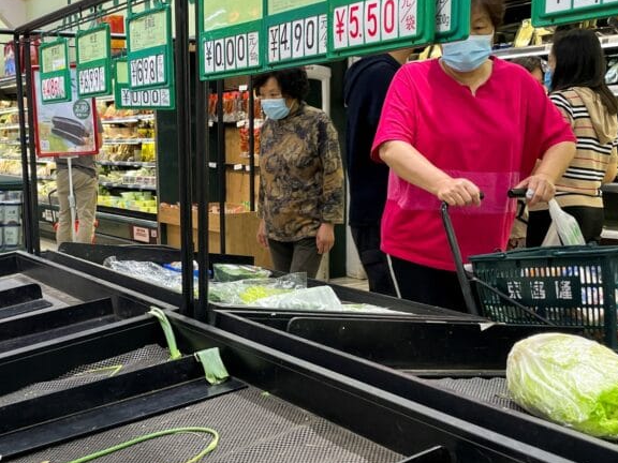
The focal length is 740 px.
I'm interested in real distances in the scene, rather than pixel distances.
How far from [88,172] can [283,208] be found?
4.13 m

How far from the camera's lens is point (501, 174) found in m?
2.48

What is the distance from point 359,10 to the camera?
1.29 m

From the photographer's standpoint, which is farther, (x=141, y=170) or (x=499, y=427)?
(x=141, y=170)

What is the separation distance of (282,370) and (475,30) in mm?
1404

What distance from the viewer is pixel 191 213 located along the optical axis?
1809 mm

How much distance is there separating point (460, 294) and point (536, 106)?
2.20 feet

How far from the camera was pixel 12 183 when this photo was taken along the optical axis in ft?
14.2

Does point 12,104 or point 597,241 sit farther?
point 12,104

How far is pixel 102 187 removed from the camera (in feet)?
34.4

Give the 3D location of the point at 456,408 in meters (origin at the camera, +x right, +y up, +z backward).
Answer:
(0.23, -0.28, -1.20)

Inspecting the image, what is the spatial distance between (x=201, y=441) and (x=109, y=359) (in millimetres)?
510

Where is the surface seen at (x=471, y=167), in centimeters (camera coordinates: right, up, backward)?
(51, 20, -244)

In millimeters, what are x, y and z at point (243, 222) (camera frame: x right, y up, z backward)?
(-613, 83, -6780)

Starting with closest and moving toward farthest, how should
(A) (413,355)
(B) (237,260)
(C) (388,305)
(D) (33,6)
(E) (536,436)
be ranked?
(E) (536,436) → (A) (413,355) → (C) (388,305) → (B) (237,260) → (D) (33,6)

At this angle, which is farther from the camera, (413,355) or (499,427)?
(413,355)

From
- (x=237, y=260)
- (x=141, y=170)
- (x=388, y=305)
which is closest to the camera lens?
(x=388, y=305)

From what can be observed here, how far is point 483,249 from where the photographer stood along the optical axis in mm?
2550

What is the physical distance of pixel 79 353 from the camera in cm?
169

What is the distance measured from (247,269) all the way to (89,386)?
4.24ft

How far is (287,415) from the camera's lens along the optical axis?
4.57ft

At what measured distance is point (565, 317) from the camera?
1.84 metres

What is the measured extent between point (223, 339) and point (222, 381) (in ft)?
0.31
